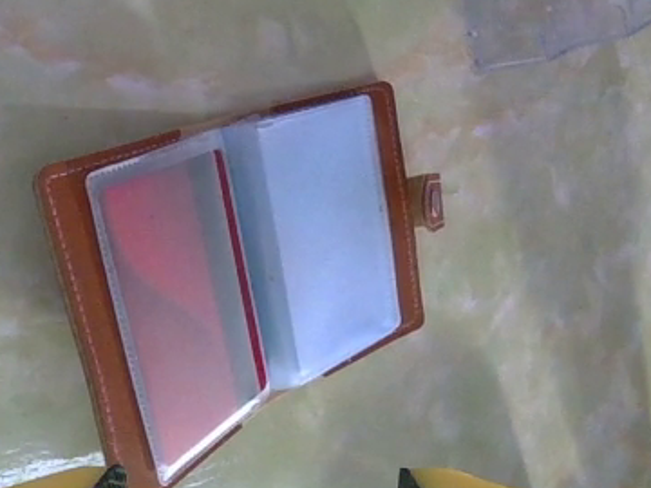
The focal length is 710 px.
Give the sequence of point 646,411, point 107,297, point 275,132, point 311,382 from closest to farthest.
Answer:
point 107,297, point 275,132, point 311,382, point 646,411

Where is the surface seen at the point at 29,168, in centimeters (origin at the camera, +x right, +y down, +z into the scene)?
(-8.5, -2.2, 19.7)

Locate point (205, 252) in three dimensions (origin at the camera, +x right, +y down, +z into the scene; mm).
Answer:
(-38, 2, 220)

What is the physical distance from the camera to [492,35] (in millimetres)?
333

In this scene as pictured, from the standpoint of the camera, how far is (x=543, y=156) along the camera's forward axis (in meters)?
0.37

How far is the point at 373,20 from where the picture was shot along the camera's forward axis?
28.2 cm

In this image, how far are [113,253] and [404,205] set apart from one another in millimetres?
137

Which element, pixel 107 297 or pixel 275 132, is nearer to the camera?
pixel 107 297

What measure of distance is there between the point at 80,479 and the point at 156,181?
0.13 m

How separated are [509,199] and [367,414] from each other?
12.7cm

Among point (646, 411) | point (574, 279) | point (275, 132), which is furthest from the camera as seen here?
point (646, 411)

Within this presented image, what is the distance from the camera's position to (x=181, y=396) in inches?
8.37

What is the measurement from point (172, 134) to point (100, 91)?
1.00 inches

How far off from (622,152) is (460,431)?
192 mm

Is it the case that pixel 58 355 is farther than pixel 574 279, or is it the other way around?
pixel 574 279

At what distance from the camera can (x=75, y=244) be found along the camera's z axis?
0.588 feet

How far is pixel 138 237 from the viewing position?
19.6 centimetres

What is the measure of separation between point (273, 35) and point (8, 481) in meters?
0.17

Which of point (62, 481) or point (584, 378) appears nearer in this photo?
point (62, 481)

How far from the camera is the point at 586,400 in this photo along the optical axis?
0.42m

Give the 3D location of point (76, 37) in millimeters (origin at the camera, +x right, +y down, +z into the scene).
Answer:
(-74, -61, 203)

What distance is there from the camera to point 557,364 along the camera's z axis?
1.297 feet

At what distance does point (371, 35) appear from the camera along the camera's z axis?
28.2 cm
